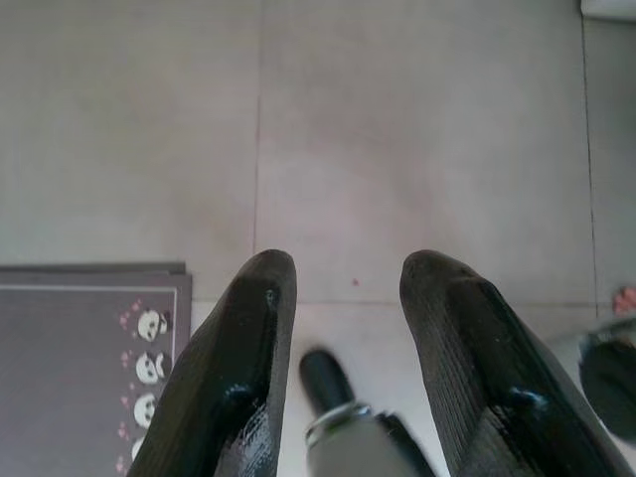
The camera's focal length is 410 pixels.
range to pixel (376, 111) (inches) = 27.0
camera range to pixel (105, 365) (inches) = 24.7
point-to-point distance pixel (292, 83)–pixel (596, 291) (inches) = 24.5
